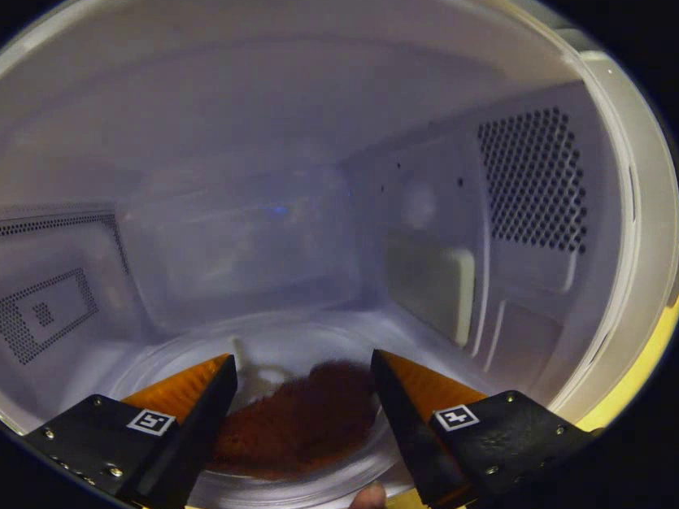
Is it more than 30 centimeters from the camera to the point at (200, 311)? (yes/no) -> no
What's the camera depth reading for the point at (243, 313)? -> about 24.3 centimeters
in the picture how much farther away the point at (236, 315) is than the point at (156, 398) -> about 16.8 centimeters
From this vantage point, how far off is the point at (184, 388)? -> about 8.8 centimeters
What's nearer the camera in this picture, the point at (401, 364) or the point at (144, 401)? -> the point at (144, 401)
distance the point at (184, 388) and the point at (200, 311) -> about 16.2 centimeters
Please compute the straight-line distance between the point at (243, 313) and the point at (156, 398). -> about 17.1 centimeters
